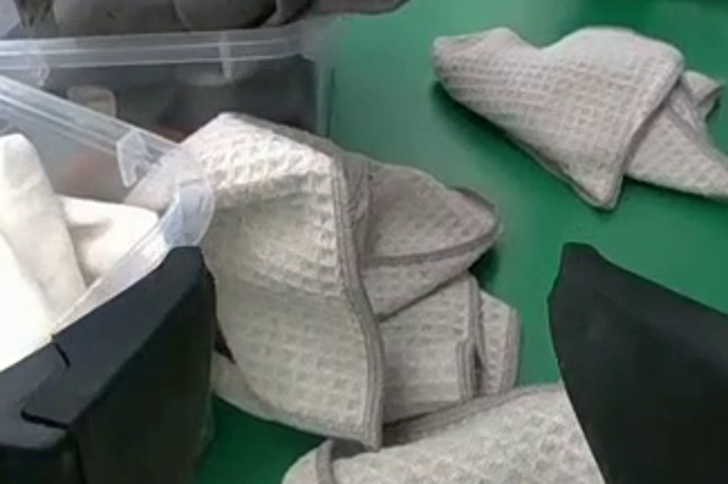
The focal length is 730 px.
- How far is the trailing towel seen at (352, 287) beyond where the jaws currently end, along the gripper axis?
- 5.2 in
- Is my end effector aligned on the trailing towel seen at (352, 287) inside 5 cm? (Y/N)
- N
